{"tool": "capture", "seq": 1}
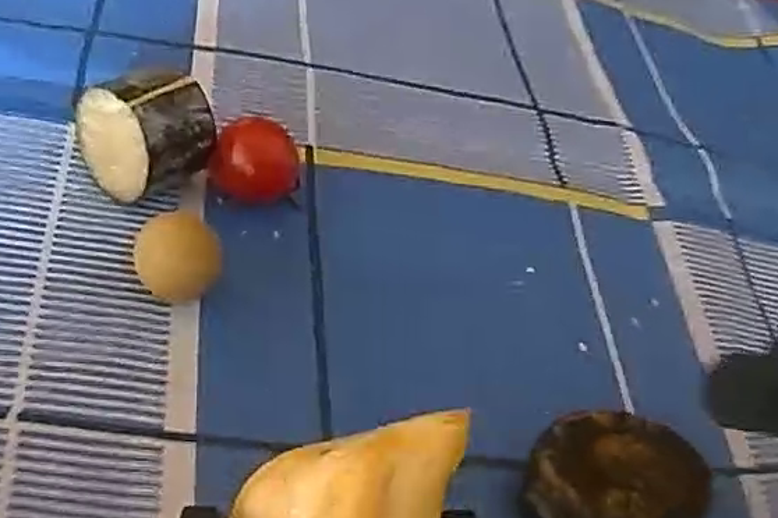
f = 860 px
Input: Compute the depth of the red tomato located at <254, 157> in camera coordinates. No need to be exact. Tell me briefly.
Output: 246 mm.
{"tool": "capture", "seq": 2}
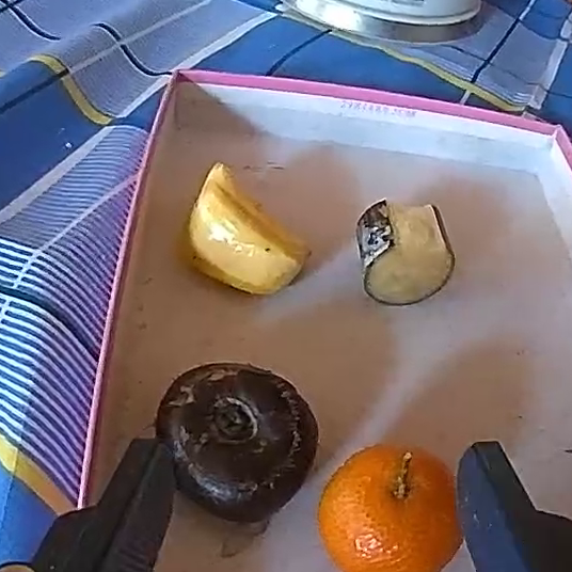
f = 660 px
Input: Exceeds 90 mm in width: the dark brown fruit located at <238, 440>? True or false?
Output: false
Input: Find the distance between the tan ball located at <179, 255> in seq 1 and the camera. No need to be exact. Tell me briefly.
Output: About 219 mm.
